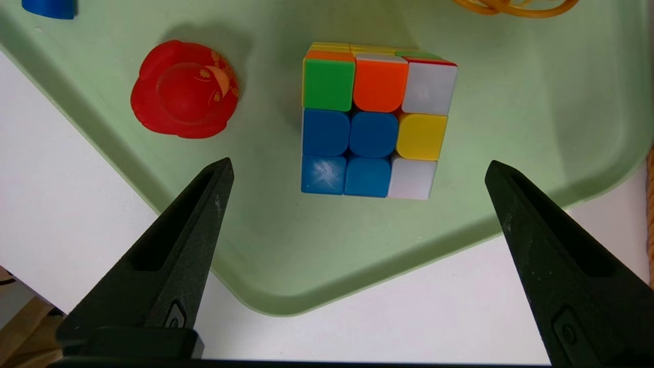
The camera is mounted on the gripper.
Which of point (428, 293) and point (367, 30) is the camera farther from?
point (428, 293)
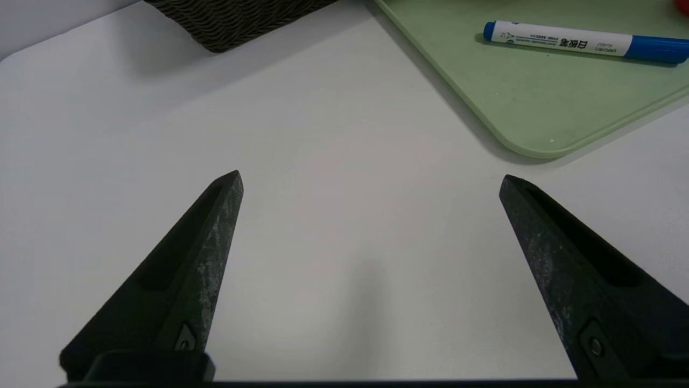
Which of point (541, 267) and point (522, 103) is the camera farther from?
point (522, 103)
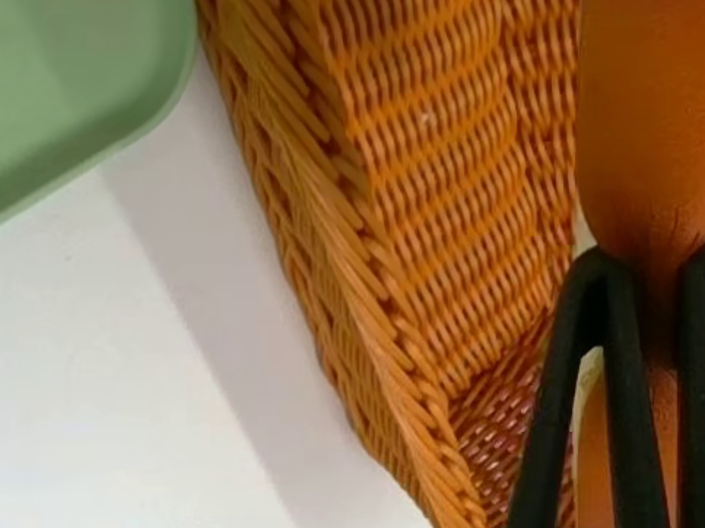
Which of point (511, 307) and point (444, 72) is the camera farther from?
point (511, 307)
